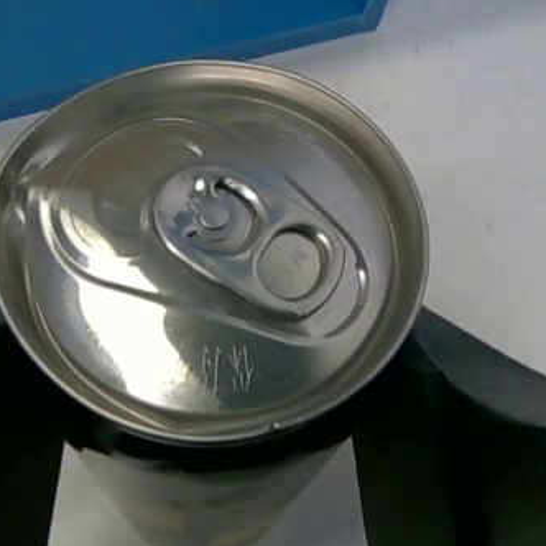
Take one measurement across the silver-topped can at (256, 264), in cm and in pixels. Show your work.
Real span ≈ 6.0 cm
Endpoints: (54, 382), (408, 176)
Span in pixels = √((408 - 54)² + (382 - 176)²) = 410 px
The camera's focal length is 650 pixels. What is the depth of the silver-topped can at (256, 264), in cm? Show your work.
Depth = focal length × real span / span in pixels = 650 × 6.0 / 410 = 9.5 cm
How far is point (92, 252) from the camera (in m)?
0.092
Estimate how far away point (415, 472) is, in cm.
8.4
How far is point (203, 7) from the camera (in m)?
0.297
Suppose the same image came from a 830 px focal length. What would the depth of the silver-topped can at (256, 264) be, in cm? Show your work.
Depth = focal length × real span / span in pixels = 830 × 6.0 / 410 = 12.1 cm
